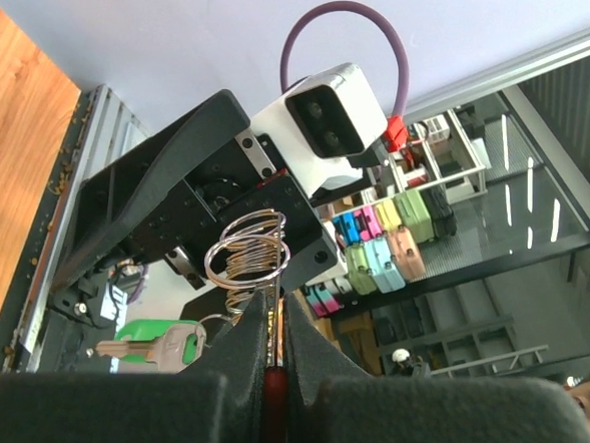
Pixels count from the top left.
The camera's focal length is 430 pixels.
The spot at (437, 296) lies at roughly 408.9 cm from the camera.
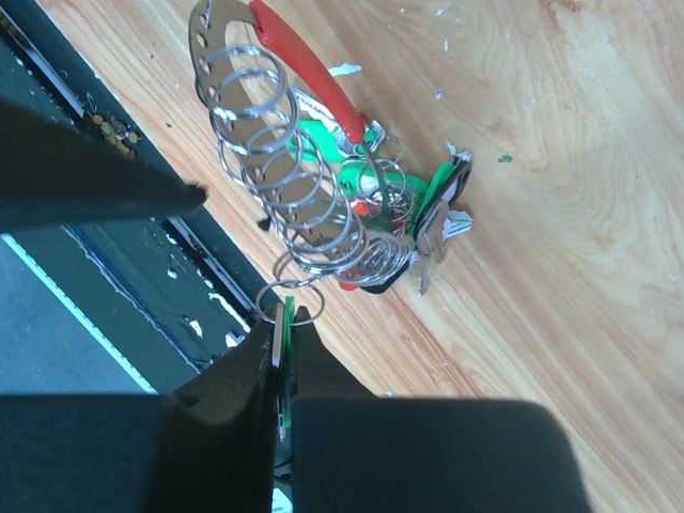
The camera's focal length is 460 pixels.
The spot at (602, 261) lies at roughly 23.5 cm from the camera.
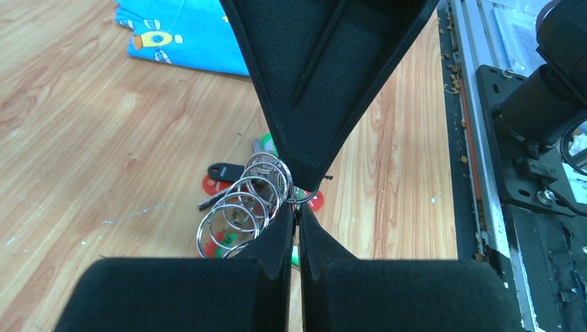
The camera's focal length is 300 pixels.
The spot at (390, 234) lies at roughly 23.1 cm from the camera.
